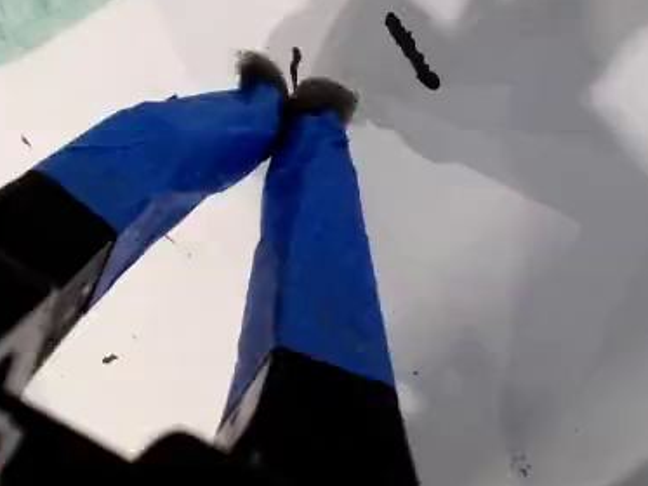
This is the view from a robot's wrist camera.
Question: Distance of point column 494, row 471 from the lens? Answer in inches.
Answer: About 7.5 inches.

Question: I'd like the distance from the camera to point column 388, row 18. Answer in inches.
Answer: About 6.7 inches.

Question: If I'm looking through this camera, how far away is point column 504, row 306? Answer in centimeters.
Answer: About 17.6 centimeters.

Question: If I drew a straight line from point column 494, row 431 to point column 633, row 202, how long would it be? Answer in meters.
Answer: About 0.060 meters.

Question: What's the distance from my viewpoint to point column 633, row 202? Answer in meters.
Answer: About 0.154 meters.

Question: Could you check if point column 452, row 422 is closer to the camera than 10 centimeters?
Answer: No.

